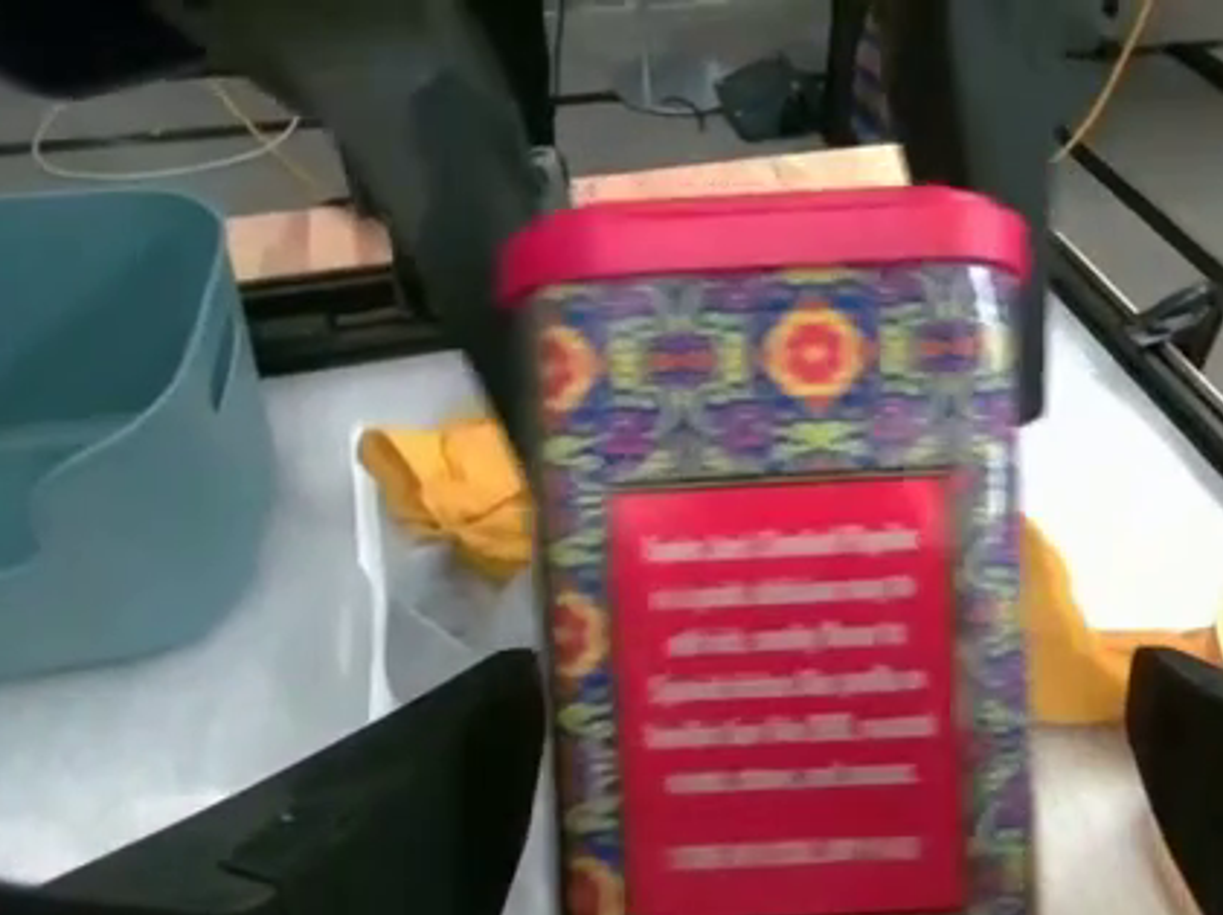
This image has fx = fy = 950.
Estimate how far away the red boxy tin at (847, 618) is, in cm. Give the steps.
Physical size ≈ 4.0 cm
Endpoints: (550, 624), (1015, 615)
Size in pixels = √((1015 − 550)² + (624 − 615)²) = 465 px
Distance from the camera = focal length × physical size / size in pixels = 950 × 4.0 / 465 = 8.2 cm
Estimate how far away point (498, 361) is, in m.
0.104
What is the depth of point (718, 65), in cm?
290.8
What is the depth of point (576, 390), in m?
0.080
